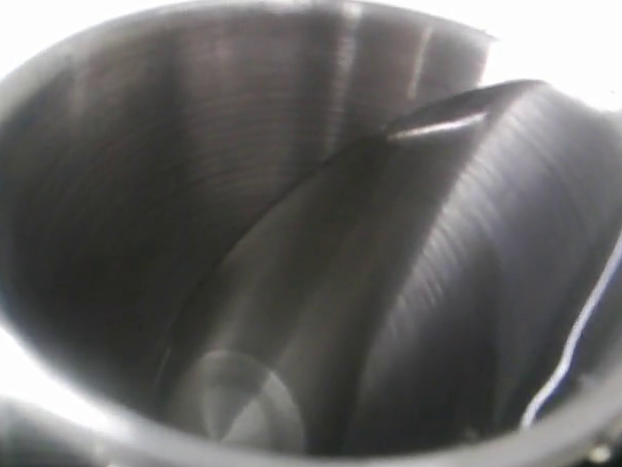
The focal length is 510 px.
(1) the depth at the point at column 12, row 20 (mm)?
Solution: I'd estimate 347 millimeters.
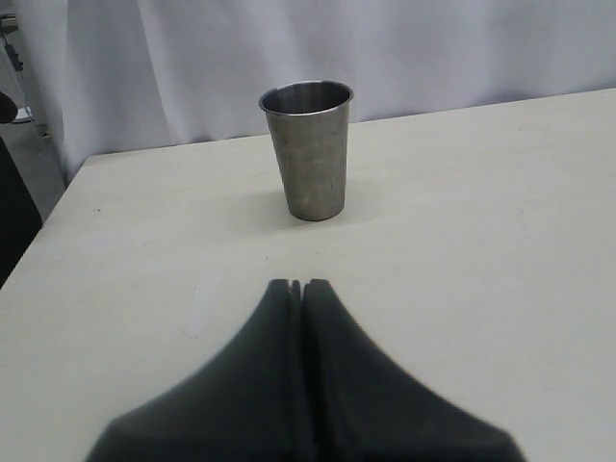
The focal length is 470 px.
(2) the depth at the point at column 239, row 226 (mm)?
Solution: I'd estimate 488 millimeters.
